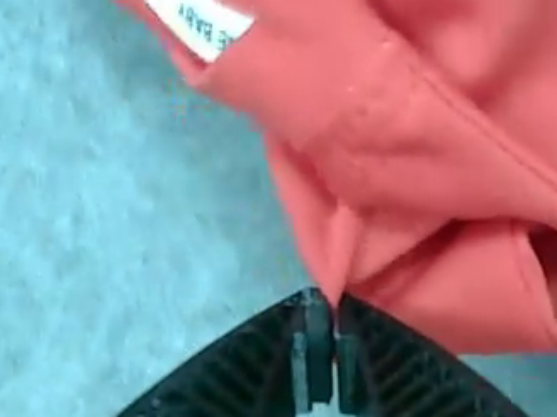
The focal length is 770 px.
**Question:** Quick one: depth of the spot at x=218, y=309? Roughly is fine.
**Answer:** Depth: 21 centimeters.

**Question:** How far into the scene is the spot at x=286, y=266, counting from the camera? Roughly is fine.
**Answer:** Estimated at 20 centimeters.

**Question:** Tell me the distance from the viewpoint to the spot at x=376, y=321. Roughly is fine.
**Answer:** It's roughly 12 centimeters from the lens.

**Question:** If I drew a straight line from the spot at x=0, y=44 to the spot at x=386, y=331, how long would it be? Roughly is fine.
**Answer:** It comes to 15 centimeters.

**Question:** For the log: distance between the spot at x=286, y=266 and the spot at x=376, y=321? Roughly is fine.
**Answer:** 8 centimeters

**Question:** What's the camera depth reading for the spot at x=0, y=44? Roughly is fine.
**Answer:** Around 22 centimeters.

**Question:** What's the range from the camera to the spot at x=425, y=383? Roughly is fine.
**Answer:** Its depth is about 10 centimeters.

